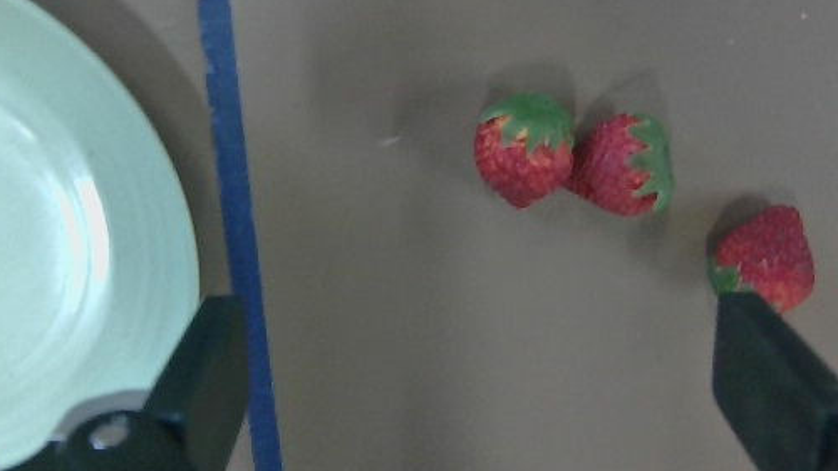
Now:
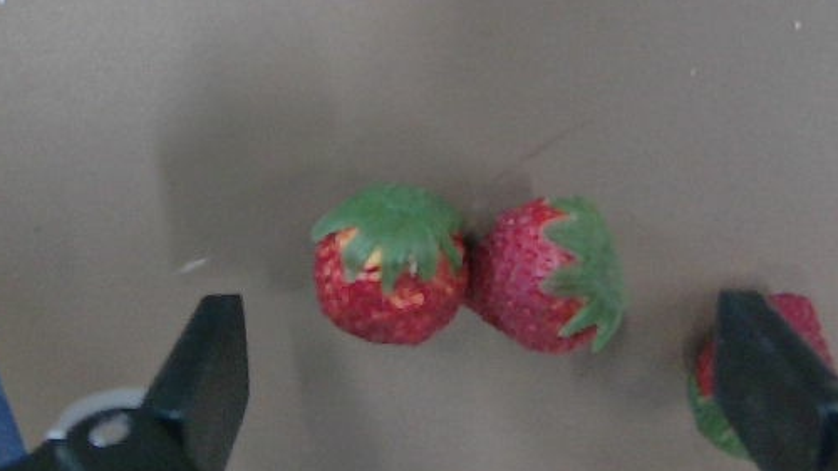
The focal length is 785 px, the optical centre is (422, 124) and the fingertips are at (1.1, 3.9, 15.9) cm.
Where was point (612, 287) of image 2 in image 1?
[669, 171]
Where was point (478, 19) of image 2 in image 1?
out of view
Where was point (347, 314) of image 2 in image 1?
[501, 168]
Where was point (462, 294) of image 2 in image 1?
[569, 169]
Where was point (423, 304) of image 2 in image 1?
[550, 166]
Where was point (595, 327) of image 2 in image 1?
[657, 194]
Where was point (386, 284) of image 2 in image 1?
[528, 150]
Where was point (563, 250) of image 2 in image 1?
[641, 142]
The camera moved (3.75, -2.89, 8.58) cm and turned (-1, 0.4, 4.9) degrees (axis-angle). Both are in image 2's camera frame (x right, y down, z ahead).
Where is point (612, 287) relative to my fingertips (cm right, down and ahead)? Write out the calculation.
Same point in image 1: (669, 171)
Lens distortion: small
Without the rotation = (669, 171) rotated by (1, -0.4, -4.9) degrees = (665, 136)
Disparity in y = 136 − 287 = -151 px
Pixels from centre = 136 − 124 = 12 px
Depth = (focal length × move down − pixels from centre × move ahead) / disparity = (785 × (-2.89) − 12 × 8.58) / (-151) = (-2268.65 − 102.96) / (-151) = -2371.61 / (-151) = 15.7 cm
Right of the camera = (x − centre x) × depth / focal length = (612 − 422) × 15.7 / 785 = 3.8 cm
Down from the camera = (y − centre y) × depth / focal length = (287 − 124) × 15.7 / 785 = 3.3 cm
From the fingertips = (right, down, depth) − fingertips = (3.8, 3.3, 15.7) − (1.1, 3.9, 15.9) = (2.7, -0.6, -0.2) cm
If I closed now, would that point be between the fingertips? maybe
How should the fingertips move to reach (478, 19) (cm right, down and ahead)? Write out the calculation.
Same point in image 1: out of view, so can't triangulate
Depth ≈ 16.1 cm
Right of the camera = (x − centre x) × depth / focal length = (478 − 422) × 16.1 / 785 = 1.1 cm
Down from the camera = (y − centre y) × depth / focal length = (19 − 124) × 16.1 / 785 = -2.2 cm
From the fingertips = (right, down, depth) − fingertips = (1.1, -2.2, 16.1) − (1.1, 3.9, 15.9) = (0.0, -6.1, 0.2) cm
If I closed now, would that point be between the fingertips? no
